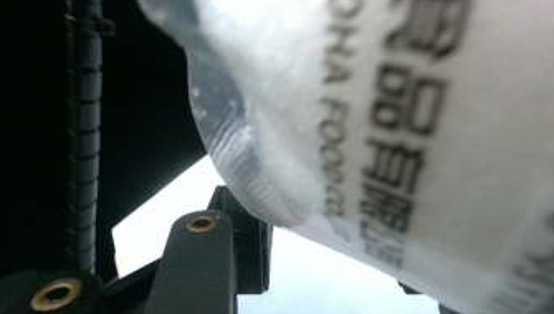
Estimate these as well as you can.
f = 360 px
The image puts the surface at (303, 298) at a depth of 0.245 m.
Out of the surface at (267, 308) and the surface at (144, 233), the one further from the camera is the surface at (144, 233).
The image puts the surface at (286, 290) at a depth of 0.256 m.
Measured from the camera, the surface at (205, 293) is 0.063 m away.
